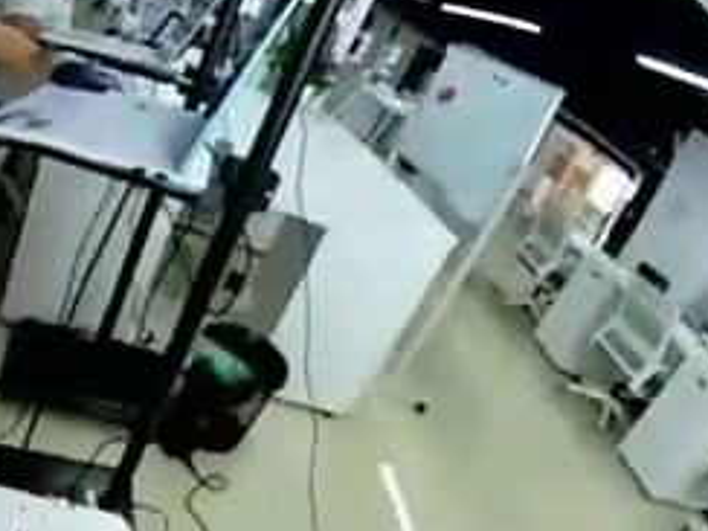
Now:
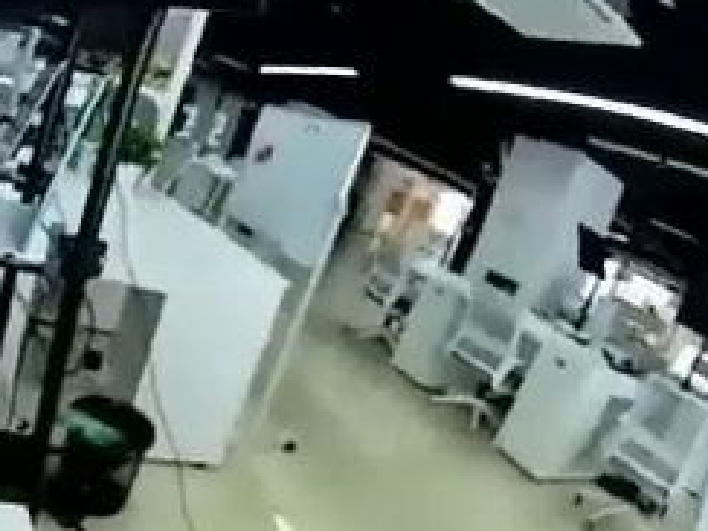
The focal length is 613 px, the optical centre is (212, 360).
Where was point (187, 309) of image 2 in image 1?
[343, 247]
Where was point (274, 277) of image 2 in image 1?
[439, 229]
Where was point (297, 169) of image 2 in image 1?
[479, 121]
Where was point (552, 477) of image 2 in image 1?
[665, 499]
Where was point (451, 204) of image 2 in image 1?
[610, 180]
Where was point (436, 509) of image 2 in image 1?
[550, 508]
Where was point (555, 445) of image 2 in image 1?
[676, 466]
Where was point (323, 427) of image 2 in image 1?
[456, 394]
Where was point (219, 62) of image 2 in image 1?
out of view
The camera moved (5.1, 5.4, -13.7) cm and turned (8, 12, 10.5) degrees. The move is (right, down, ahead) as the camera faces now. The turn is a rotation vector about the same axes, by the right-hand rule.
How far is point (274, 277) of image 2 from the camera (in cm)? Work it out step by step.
In image 1: (439, 229)
Lens distortion: too large to triangulate
Depth ≈ 201.7 cm
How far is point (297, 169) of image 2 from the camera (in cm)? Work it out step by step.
In image 1: (479, 121)
Lens distortion: too large to triangulate
Depth ≈ 247.5 cm
